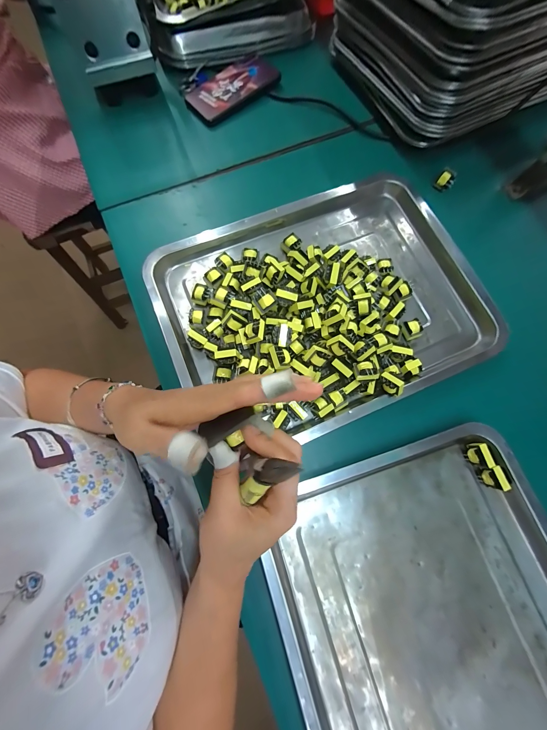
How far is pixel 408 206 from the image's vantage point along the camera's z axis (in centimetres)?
38.8

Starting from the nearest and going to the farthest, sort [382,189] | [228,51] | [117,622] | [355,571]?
[117,622], [355,571], [382,189], [228,51]

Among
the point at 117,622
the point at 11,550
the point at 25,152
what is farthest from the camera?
the point at 25,152

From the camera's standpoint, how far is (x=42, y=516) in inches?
7.58

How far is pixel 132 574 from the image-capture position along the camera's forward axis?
21.9 centimetres

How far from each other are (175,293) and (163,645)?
1.138ft

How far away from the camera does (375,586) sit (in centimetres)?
27.5

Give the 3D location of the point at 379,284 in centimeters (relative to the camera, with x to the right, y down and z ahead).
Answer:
(13.5, -10.2, 34.5)

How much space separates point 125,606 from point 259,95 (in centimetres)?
67.6

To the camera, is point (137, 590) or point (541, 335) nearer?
point (137, 590)

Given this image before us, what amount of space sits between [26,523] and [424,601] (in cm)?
36.0

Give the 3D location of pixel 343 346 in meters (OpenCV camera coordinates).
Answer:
(0.073, -0.019, 0.282)

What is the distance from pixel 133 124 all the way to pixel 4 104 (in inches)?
11.11

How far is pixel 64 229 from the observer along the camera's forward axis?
27.93 inches

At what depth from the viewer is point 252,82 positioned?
44.5 cm

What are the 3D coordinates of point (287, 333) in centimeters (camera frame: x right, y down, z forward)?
(1.5, -3.3, 28.8)

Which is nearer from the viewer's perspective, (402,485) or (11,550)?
(11,550)

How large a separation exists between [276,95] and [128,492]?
62.1cm

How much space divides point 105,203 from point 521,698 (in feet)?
2.413

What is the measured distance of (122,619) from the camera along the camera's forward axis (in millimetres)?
197

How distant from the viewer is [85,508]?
0.219m

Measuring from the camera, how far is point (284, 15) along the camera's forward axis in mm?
463

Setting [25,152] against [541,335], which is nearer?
[541,335]
